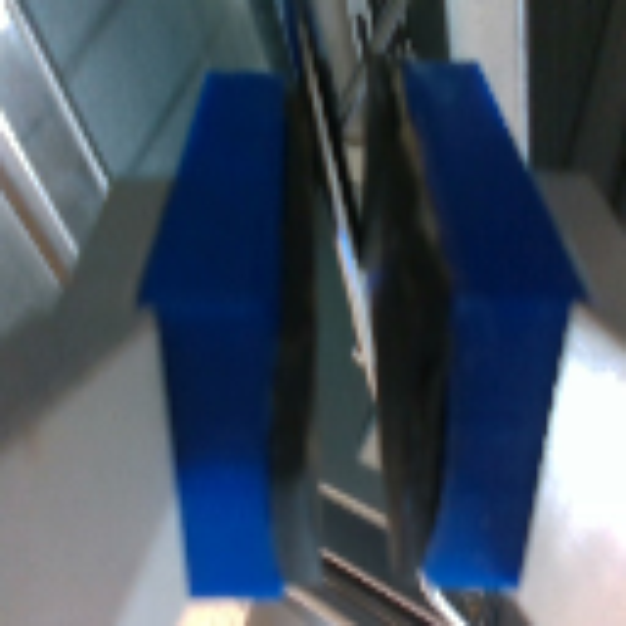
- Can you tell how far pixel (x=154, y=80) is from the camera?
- 14.9 centimeters
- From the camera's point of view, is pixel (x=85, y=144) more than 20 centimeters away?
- no
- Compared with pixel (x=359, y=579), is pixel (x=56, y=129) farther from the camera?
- no
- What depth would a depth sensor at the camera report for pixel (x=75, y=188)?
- 12.4 centimeters
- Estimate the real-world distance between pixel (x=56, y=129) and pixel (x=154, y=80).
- 3.5 centimeters
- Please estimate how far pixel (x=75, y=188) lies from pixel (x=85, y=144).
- 0.7 centimeters
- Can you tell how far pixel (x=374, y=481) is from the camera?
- 15.8 centimeters
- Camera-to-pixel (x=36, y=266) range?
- 12.4 centimeters
